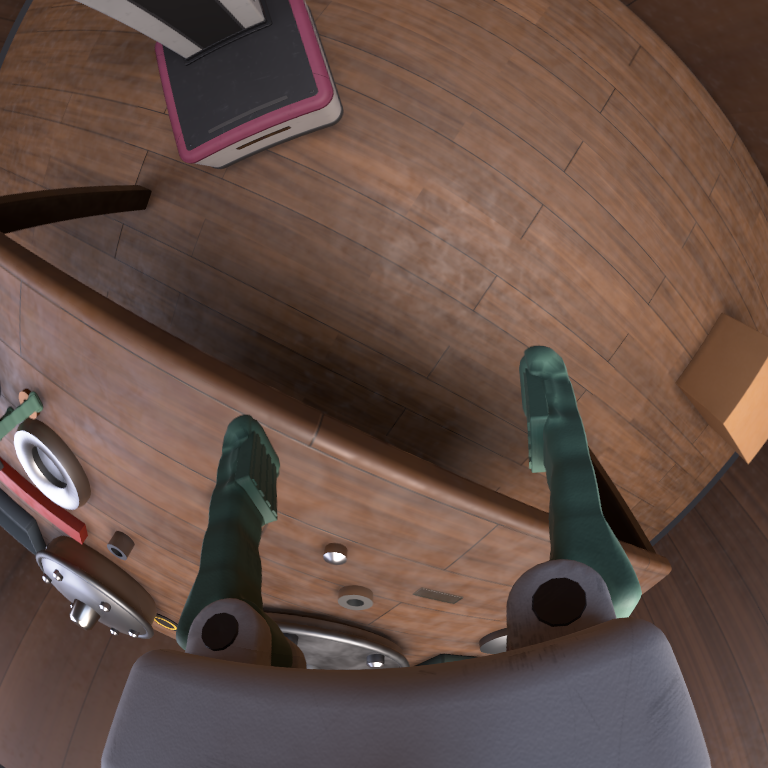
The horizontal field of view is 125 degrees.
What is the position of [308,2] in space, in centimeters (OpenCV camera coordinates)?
(-21.8, -109.9, 56.7)

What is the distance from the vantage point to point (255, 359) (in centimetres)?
110.0

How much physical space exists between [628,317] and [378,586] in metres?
1.134

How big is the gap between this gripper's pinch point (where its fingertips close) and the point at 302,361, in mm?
1005

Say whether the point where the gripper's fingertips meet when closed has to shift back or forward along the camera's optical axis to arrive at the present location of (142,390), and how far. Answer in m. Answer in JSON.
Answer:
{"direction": "forward", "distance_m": 0.196}

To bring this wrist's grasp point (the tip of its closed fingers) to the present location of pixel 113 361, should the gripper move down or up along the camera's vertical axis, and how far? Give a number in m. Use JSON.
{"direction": "up", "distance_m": 0.036}

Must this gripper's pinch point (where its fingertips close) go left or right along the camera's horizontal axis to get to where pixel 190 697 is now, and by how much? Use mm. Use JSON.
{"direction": "left", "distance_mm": 31}

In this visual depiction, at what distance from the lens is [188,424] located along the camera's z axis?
1.149ft

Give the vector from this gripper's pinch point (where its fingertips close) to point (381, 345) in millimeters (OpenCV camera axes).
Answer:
(-10, -129, 938)

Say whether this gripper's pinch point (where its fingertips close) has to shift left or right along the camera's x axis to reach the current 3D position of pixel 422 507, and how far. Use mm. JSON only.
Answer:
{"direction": "right", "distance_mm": 43}

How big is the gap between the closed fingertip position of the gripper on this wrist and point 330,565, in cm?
41.9

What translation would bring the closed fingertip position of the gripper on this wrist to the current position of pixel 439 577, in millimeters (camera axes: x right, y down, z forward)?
(81, 280, 337)

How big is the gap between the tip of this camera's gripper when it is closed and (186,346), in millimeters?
304

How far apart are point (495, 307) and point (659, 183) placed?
0.752m

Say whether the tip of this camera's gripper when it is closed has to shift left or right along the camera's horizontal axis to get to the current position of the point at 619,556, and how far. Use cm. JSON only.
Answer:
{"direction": "right", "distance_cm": 4.1}

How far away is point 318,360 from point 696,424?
171.9 cm

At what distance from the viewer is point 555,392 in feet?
0.323

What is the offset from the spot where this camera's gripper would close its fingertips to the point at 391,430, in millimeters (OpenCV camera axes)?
(24, 150, 1082)

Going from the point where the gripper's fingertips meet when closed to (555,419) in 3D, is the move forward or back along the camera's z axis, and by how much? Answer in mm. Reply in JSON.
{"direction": "back", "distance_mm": 47}

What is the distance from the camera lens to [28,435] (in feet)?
1.123
